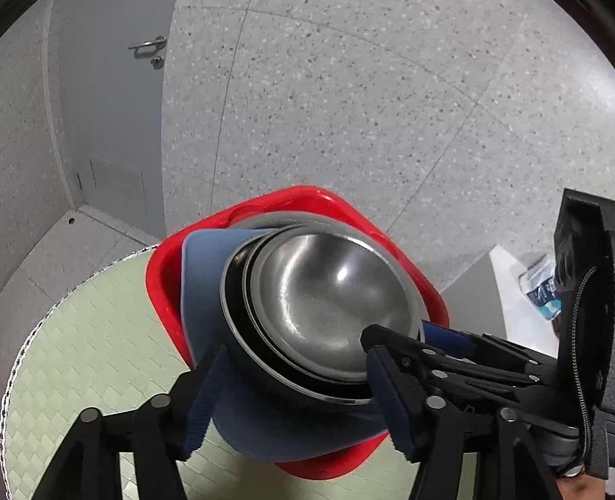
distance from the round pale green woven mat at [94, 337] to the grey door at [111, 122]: 48.2 inches
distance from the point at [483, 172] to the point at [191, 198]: 41.5 inches
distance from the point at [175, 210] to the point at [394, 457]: 48.1 inches
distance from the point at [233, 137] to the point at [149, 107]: 17.6 inches
